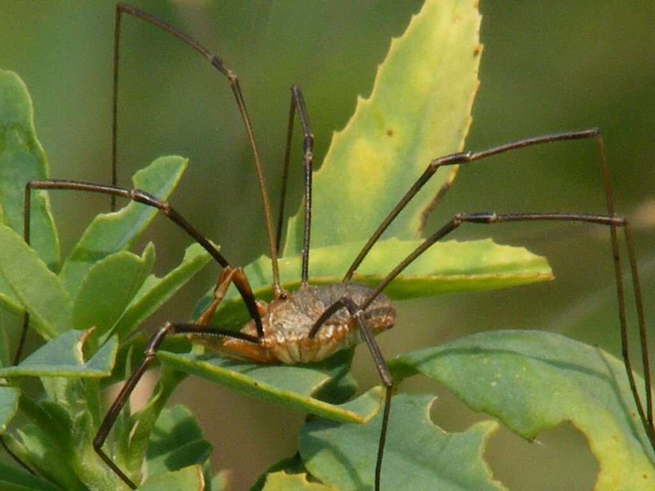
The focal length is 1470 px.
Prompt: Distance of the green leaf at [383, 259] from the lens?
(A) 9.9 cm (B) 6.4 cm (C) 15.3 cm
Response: B

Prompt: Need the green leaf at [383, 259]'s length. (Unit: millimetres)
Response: 15 mm

